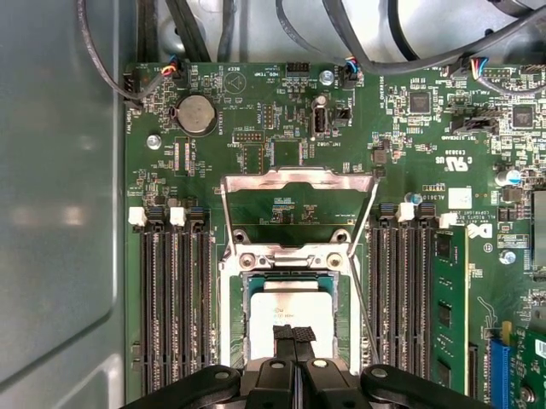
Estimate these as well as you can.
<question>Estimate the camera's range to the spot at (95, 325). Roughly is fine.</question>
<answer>16 centimeters</answer>
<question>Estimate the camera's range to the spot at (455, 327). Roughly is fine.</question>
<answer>16 centimeters</answer>
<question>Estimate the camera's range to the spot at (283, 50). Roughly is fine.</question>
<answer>20 centimeters</answer>
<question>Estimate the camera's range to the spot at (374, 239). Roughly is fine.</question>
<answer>18 centimeters</answer>
